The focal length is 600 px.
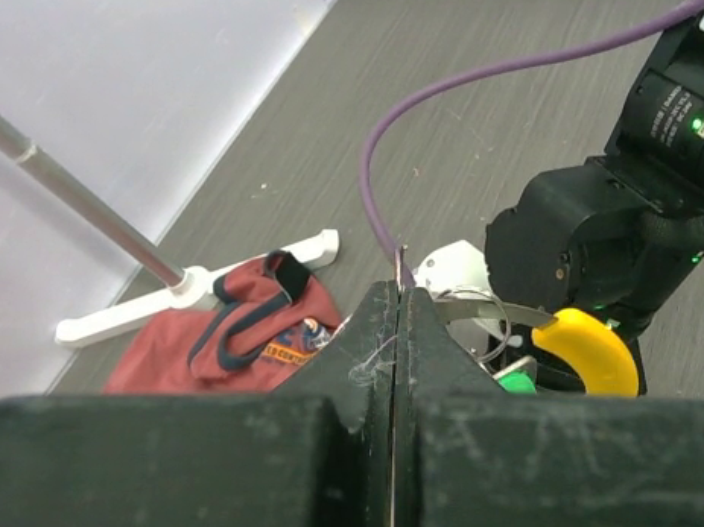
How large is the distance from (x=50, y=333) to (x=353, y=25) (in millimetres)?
594

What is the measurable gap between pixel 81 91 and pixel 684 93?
0.656 meters

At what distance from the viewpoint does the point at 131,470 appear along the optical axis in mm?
33

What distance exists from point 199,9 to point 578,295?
2.326 ft

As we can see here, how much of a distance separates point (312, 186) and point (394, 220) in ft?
0.446

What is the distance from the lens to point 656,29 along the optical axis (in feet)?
0.855

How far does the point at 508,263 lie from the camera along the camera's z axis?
279 millimetres

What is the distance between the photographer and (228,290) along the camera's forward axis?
63.8 cm

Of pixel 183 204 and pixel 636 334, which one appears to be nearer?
pixel 636 334

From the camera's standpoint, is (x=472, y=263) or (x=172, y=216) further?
(x=172, y=216)

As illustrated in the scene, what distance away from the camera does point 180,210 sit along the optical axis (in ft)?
2.682

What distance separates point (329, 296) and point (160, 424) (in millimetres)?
582

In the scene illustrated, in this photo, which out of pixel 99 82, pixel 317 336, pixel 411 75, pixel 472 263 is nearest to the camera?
pixel 472 263

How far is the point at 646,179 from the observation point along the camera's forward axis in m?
0.266

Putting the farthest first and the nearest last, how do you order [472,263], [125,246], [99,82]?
[99,82], [125,246], [472,263]

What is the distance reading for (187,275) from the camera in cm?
68.3

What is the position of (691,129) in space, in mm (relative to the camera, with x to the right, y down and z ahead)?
(150, -59, 247)

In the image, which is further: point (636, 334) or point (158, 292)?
point (158, 292)

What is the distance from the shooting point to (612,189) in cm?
25.6

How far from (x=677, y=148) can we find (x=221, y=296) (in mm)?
491

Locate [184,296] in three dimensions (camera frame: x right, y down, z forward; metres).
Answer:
(-0.183, 0.036, 0.677)

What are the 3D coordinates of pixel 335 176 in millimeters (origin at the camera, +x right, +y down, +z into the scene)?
(-20, -106, 728)

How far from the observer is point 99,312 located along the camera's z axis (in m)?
0.739
